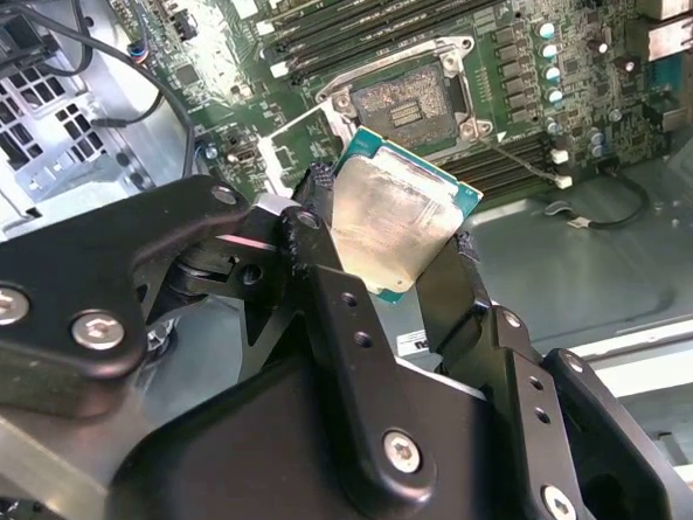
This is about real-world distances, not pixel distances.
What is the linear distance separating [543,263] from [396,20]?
17.1 cm

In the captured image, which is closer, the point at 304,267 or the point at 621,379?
the point at 304,267

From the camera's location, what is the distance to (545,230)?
1.019 feet

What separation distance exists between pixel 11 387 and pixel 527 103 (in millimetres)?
308

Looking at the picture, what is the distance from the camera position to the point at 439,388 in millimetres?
88

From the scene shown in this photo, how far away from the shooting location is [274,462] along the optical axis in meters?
0.06

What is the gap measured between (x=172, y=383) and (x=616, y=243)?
304 mm

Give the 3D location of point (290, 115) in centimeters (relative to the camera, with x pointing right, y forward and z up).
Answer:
(-3.7, 30.5, 9.6)

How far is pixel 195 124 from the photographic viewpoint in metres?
0.31

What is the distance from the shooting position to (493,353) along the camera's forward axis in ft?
0.34

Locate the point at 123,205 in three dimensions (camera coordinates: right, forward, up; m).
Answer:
(-0.041, 0.085, 0.010)

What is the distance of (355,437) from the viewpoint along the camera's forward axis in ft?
0.20

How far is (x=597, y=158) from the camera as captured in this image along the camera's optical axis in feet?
1.03

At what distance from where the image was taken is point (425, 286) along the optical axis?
0.15 m

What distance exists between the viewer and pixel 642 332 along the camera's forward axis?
0.692 ft

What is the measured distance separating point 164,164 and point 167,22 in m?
0.10

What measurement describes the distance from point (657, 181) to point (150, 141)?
0.35 metres

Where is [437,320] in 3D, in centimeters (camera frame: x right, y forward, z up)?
(2.7, 13.7, -1.8)

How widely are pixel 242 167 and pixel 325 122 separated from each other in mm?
69

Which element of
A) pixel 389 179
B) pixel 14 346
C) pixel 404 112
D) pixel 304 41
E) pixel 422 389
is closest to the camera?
pixel 14 346

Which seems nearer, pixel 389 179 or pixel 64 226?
pixel 64 226

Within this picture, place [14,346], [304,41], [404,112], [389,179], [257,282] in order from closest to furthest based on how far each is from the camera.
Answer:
[14,346] < [257,282] < [389,179] < [304,41] < [404,112]

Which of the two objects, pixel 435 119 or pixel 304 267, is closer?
pixel 304 267
